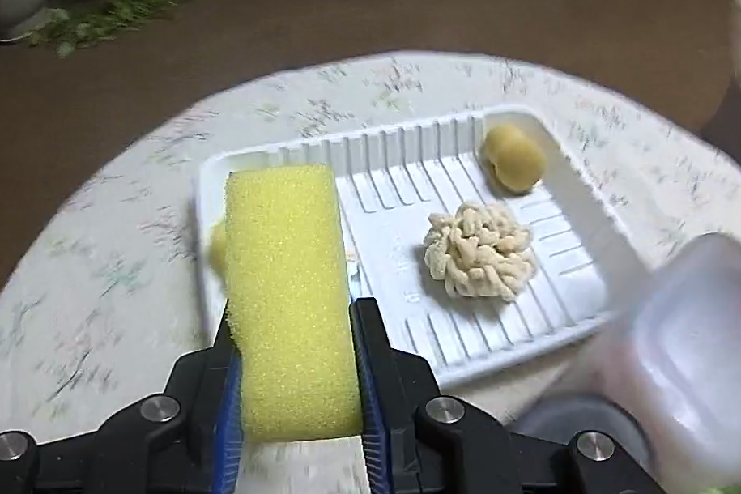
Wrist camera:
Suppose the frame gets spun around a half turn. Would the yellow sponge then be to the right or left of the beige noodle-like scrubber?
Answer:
right
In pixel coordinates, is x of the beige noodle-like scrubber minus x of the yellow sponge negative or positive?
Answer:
positive
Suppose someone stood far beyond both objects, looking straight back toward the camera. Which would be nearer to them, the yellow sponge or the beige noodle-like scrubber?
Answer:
the beige noodle-like scrubber
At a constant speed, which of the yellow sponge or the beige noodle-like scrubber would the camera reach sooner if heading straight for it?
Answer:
the yellow sponge
